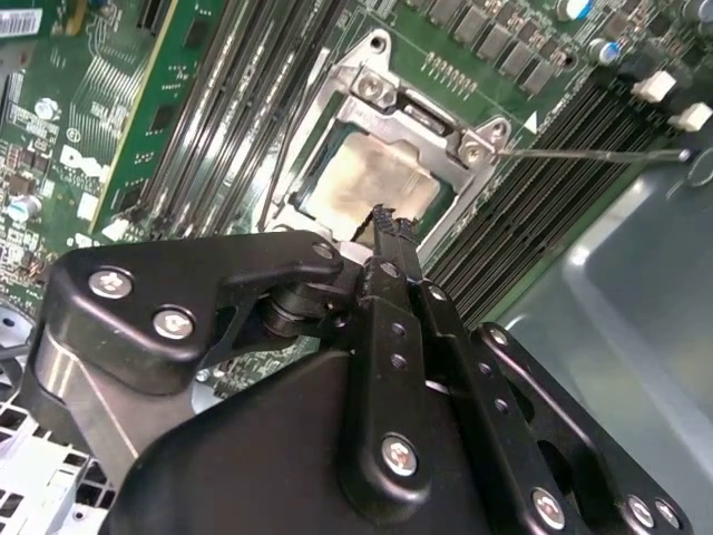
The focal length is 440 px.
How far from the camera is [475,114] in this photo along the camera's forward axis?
16.6 cm

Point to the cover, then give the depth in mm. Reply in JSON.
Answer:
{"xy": [414, 115], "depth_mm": 162}

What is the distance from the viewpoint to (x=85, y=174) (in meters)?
0.176

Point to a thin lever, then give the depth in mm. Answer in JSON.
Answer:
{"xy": [591, 155], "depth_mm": 173}

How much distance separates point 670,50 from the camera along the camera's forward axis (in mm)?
156

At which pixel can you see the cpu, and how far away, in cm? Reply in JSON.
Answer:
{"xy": [362, 180], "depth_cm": 17.2}

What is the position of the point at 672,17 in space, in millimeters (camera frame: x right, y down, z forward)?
(109, -85, 151)

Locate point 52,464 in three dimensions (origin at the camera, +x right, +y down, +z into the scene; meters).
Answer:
(-0.158, 0.104, 0.229)

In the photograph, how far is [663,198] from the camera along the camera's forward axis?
0.173 metres

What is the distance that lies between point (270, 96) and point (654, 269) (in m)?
0.155

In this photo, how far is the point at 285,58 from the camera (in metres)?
0.154

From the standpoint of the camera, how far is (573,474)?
0.093 m

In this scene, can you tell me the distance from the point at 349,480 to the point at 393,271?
0.244 feet

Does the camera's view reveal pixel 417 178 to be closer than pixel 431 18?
No

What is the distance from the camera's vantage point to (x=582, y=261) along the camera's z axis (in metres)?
0.193

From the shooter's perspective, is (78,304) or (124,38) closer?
(78,304)

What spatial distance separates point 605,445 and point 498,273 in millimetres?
116

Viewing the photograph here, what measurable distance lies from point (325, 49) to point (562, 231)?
0.124m

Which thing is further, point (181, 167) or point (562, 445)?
point (181, 167)

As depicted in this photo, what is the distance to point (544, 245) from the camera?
0.641 ft
